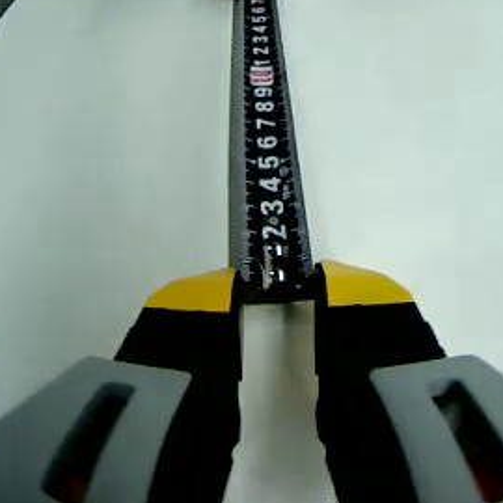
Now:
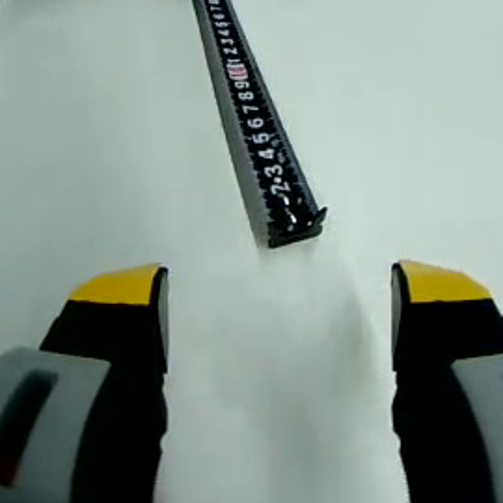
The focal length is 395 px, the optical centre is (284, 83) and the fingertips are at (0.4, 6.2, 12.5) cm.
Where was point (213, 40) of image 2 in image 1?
[242, 38]
